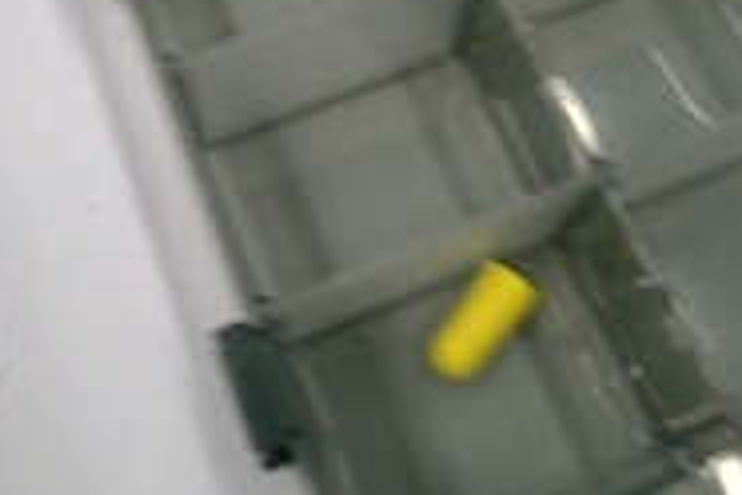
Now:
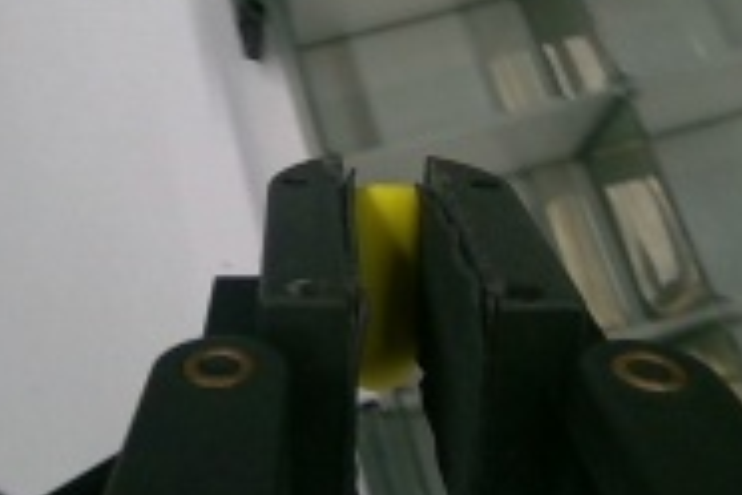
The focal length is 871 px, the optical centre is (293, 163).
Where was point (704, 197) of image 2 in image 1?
[596, 80]
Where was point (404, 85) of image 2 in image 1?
out of view
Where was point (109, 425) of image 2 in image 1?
out of view
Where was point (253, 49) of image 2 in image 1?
out of view
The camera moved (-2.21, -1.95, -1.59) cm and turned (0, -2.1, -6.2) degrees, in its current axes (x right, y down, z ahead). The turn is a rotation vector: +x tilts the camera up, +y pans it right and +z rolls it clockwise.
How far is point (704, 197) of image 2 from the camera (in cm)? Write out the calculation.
Same point in image 1: (596, 80)
Lens distortion: small
Without the rotation = (596, 80) rotated by (0, 2.1, 6.2) degrees = (640, 114)
Parallax in y = 114 - 197 = -83 px
Pixels from centre = 114 - 163 = -49 px
Depth = (focal length * move down - pixels from centre * move ahead) / parallax = (871 * (-1.95) - (-49) * (-1.59)) / (-83) = (-1698.45 - 77.91) / (-83) = -1776.36 / (-83) = 21.4 cm
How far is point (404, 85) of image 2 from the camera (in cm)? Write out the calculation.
Same point in image 1: out of view, so can't triangulate
Depth by eye ≈ 22.6 cm
